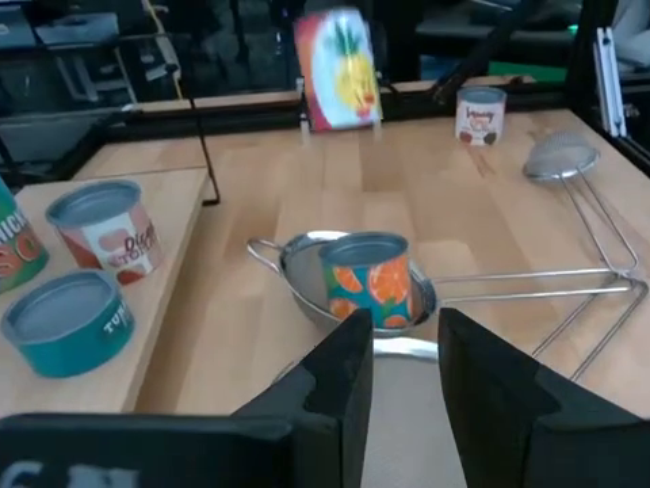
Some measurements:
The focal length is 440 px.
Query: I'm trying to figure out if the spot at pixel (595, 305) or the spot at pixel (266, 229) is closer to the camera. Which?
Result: The spot at pixel (595, 305)
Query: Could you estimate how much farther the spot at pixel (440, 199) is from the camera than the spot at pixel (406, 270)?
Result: 173 mm
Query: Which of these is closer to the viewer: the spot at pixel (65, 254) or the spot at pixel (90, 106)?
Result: The spot at pixel (65, 254)
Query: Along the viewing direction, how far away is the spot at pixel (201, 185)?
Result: 466 mm
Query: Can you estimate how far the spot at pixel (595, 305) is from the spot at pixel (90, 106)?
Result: 2978 mm
